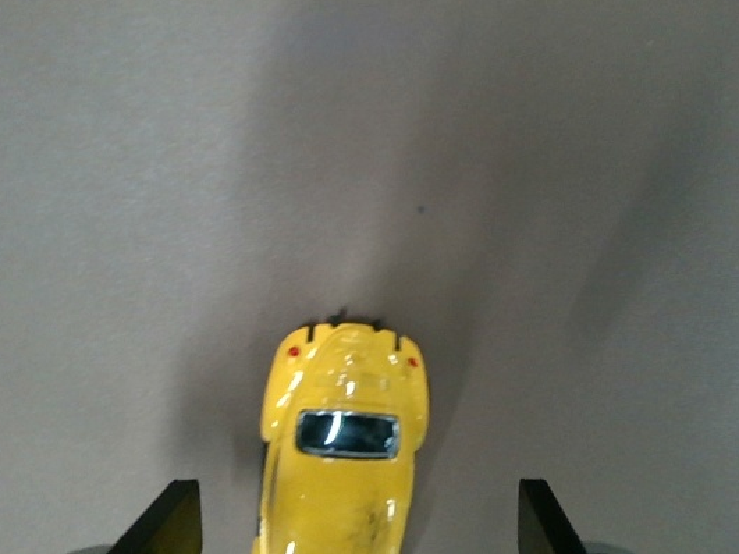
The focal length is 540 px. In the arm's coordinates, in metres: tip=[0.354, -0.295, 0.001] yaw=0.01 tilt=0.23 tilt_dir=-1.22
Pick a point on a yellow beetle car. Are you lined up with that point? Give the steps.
Yellow beetle car: pixel (345, 397)
Where the gripper would land: (361, 489)
Gap right in the picture: about -0.004 m
Gap up in the picture: about 0.039 m
Picture right, in the arm's axes = (cos(yaw), sin(yaw)) = (cos(0.01), sin(0.01)) = (1.000, 0.010)
Picture up, in the arm's axes = (-sin(yaw), cos(yaw)) = (-0.010, 1.000)
Move = gap right * picture right + gap up * picture up = -0.004 * (1.000, 0.010) + 0.039 * (-0.010, 1.000) = (-0.004, 0.039) m
Goal = tip + move = (0.354, -0.295) + (-0.004, 0.039) = (0.350, -0.256) m
Length of the move = sqrt((-0.004)^2 + 0.039^2) = 0.039 m
Lined up (within 0.02 m)? 0.039 >= 0.02, so no
